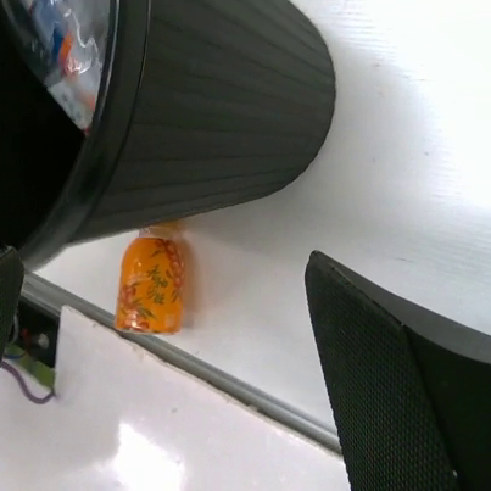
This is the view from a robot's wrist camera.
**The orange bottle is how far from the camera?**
About 445 millimetres.

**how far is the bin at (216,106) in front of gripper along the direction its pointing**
About 114 millimetres.

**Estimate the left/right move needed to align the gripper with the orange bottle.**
Left: 22 millimetres.

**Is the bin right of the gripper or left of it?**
Right.

